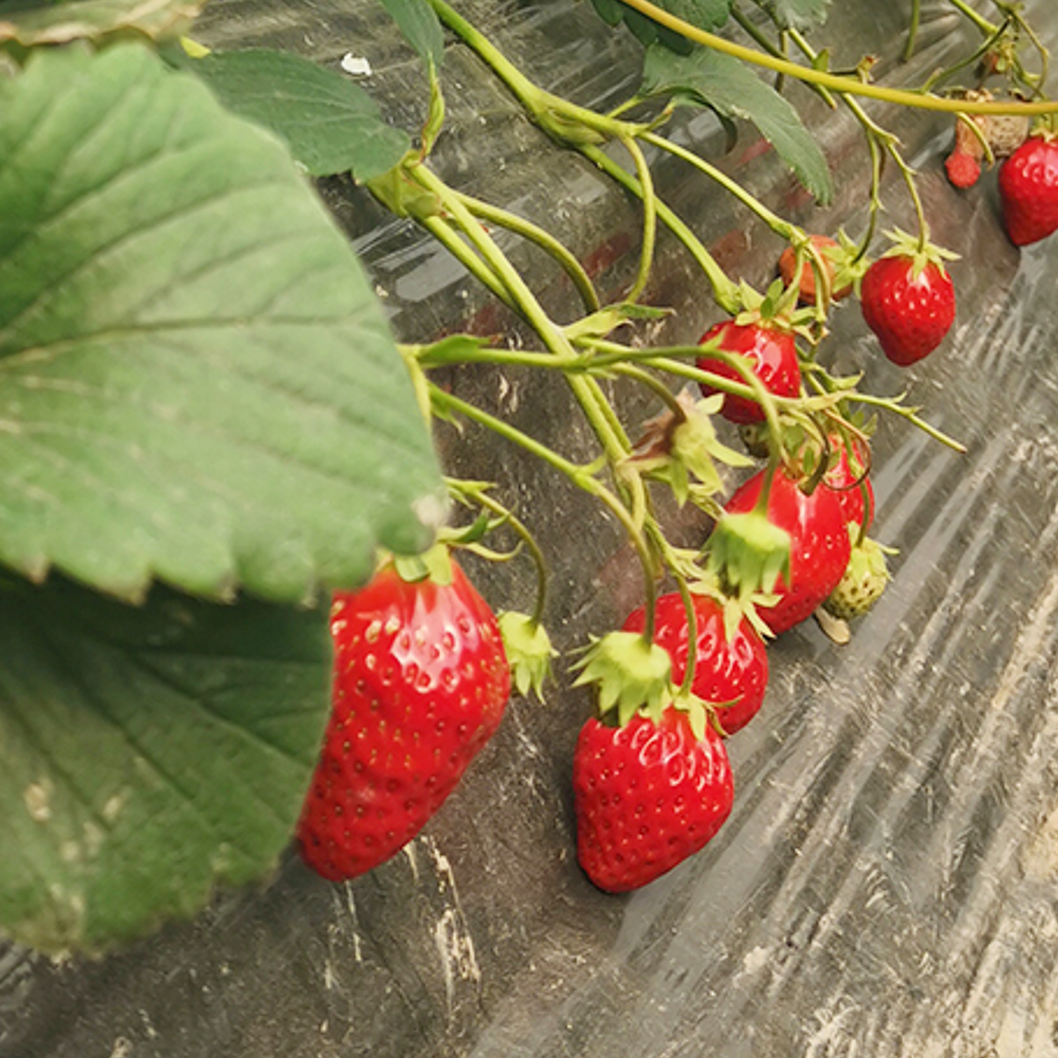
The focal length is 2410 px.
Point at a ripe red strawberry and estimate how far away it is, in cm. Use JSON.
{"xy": [401, 715], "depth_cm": 38.4}
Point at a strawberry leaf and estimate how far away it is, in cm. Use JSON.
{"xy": [131, 317], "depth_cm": 27.9}
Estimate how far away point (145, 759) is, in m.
0.293
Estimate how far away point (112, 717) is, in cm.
29.4
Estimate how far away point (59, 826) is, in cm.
28.7
